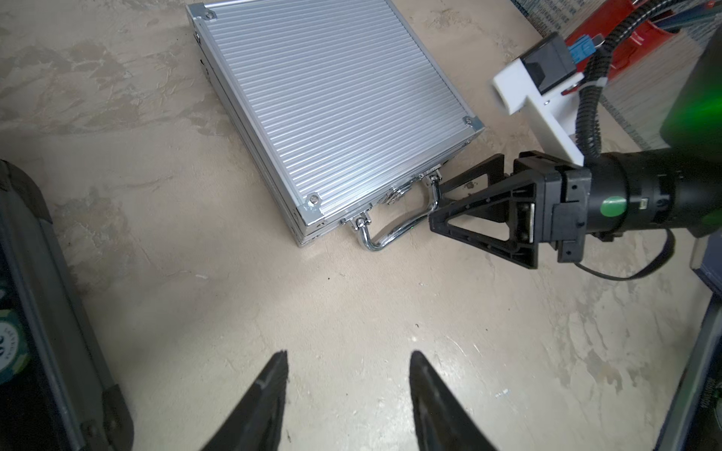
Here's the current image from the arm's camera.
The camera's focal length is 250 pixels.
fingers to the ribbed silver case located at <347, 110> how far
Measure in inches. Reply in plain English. Straight-line range from the fingertips to the ribbed silver case located at <347, 110>: 7.2 inches.
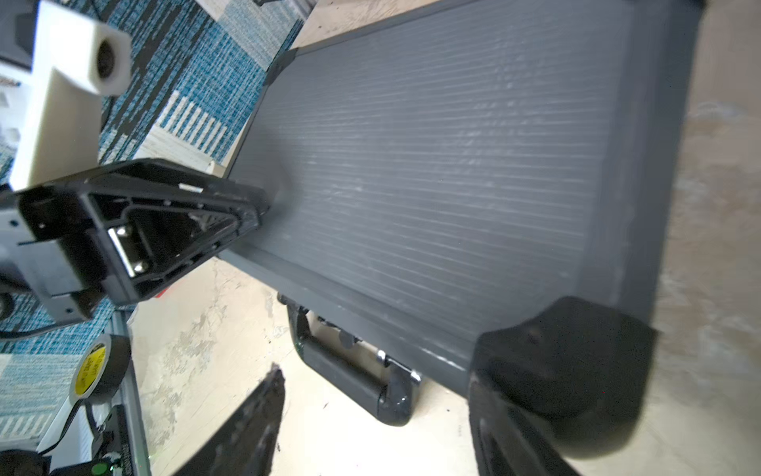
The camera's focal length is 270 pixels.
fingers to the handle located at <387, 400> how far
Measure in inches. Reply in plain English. Straight-line range from the fingertips to the handle located at <387, 400>: 4.4 inches.
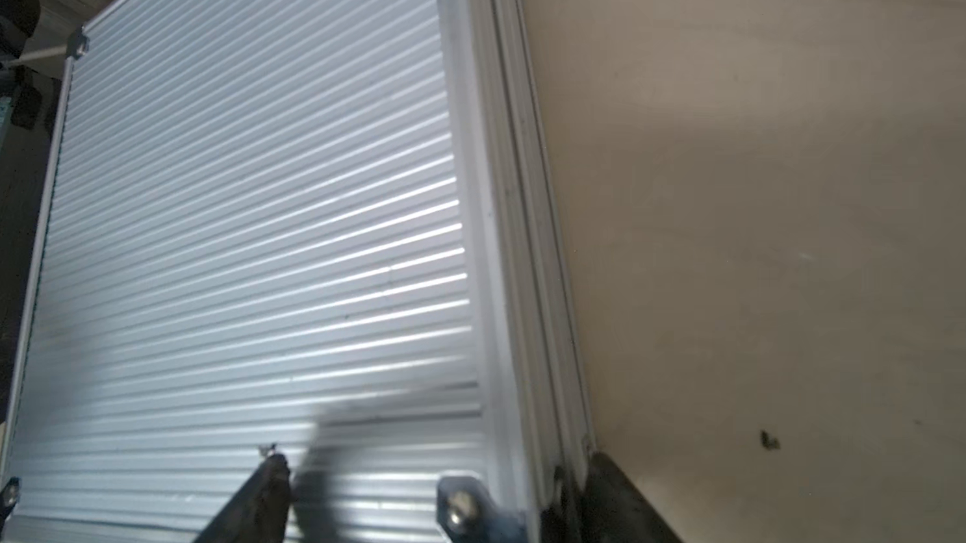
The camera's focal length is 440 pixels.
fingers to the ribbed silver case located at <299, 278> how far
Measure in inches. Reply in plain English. Straight-line range from the fingertips to the ribbed silver case located at <299, 278>: 2.3 inches.
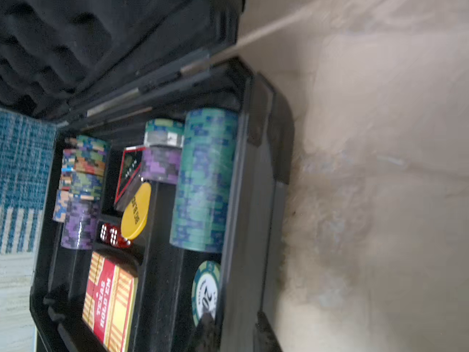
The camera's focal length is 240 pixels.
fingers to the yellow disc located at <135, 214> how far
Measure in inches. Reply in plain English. Straight-line range from the fingertips to the yellow disc located at <135, 214>: 6.2 inches.
